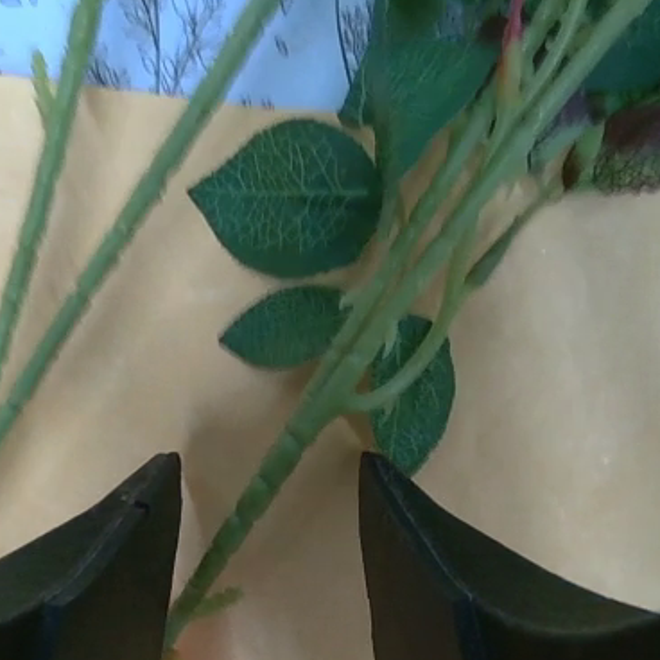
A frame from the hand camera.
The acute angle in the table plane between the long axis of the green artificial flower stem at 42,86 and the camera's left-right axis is 73°.
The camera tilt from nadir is 8°.
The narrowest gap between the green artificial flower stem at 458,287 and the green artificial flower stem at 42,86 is 0.089 m.
